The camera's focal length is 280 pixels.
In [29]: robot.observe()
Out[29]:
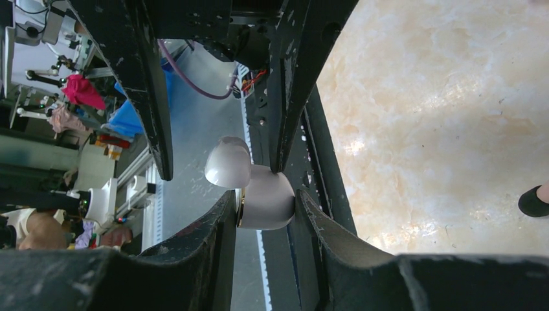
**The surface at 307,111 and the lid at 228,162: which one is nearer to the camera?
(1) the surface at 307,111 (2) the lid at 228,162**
2

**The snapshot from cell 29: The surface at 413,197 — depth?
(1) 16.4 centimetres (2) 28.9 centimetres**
2

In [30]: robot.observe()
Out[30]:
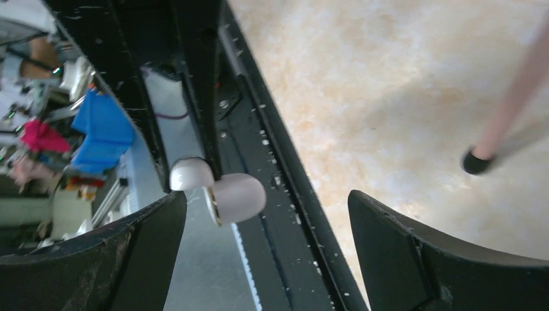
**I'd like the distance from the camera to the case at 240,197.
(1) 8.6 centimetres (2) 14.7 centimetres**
2

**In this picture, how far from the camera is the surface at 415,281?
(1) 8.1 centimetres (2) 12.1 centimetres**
1

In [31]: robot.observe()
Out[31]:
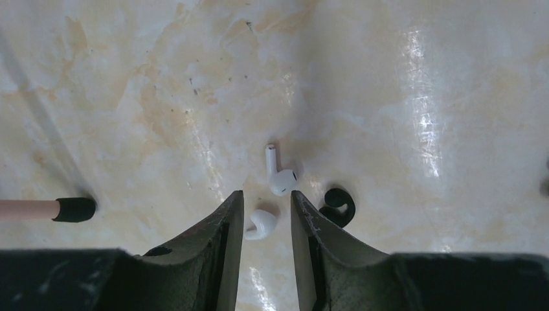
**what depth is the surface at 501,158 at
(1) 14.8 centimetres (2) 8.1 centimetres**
1

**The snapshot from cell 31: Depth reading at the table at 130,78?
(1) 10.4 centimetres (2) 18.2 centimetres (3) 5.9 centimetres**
2

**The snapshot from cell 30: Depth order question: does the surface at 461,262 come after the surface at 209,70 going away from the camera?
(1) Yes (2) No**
2

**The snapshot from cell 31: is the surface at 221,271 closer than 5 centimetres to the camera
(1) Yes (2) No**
2

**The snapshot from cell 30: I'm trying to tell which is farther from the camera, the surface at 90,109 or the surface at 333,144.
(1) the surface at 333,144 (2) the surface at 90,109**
2

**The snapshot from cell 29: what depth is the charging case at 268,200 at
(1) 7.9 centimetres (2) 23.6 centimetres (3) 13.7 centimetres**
3

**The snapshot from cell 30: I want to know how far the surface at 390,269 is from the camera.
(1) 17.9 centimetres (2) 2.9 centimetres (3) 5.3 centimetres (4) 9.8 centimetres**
4

